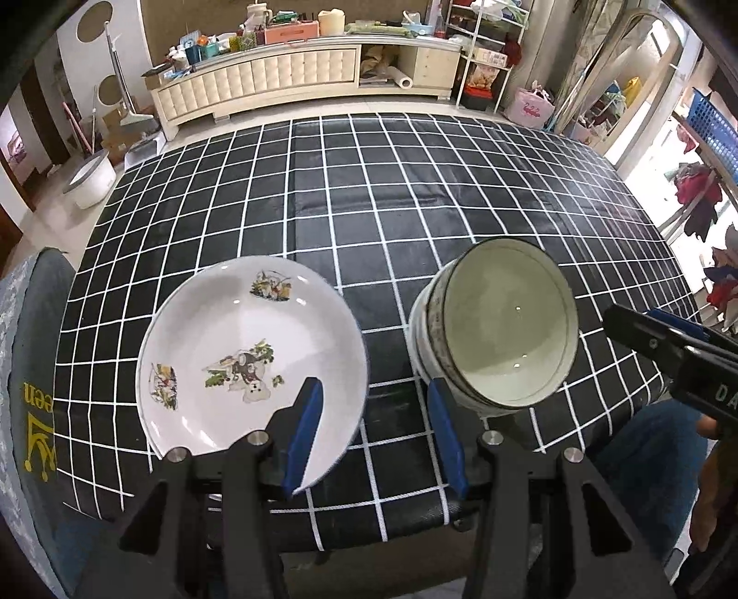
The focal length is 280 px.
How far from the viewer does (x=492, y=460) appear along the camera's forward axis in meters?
0.067

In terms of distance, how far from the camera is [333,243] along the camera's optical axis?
27.1 centimetres

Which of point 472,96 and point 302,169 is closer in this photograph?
point 302,169

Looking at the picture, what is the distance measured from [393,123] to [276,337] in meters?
0.395

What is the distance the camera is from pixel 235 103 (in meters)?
1.082

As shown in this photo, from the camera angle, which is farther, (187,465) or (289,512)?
(289,512)

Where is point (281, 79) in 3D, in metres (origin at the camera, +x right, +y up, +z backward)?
(-0.477, 1.192, -1.052)

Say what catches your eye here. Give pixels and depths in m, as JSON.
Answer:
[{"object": "floral plates", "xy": [252, 364], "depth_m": 0.204}, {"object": "bench", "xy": [415, 194], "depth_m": 0.314}]

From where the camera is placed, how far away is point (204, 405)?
7.25 inches

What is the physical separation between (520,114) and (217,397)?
2.020 meters

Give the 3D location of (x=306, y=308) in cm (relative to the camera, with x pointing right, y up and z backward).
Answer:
(-5.2, 0.0, -21.7)

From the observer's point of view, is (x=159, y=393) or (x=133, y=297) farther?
(x=133, y=297)

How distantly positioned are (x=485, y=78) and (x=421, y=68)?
0.406m

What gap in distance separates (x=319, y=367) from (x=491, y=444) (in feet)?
0.510

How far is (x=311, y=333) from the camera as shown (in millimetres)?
216

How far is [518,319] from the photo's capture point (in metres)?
0.182

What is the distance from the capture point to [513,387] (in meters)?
0.169

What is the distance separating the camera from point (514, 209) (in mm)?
323
